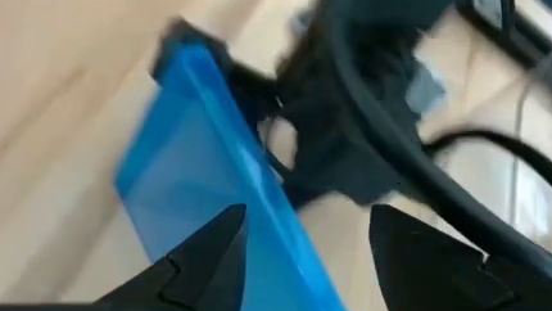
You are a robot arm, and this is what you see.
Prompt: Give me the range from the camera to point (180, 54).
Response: 15.7cm

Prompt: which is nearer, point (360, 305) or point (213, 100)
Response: Point (213, 100)

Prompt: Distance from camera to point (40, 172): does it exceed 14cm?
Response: Yes

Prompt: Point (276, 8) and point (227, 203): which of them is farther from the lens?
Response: Point (276, 8)

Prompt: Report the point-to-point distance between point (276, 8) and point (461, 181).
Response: 23.6cm

